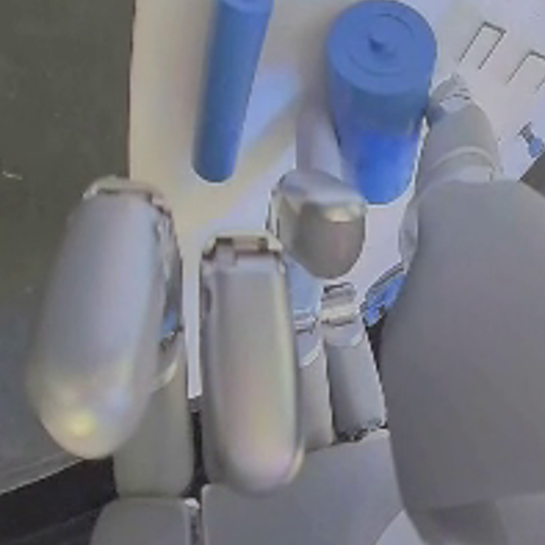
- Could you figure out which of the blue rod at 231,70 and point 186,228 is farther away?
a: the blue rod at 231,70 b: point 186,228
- b
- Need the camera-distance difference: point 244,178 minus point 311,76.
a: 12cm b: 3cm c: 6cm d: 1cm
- b
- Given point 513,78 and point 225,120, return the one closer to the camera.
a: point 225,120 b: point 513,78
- a
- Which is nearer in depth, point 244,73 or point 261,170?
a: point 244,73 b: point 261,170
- a
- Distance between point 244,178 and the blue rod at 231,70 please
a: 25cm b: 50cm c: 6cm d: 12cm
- c
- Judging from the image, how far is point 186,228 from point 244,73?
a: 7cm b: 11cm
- a
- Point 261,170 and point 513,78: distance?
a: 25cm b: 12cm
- b
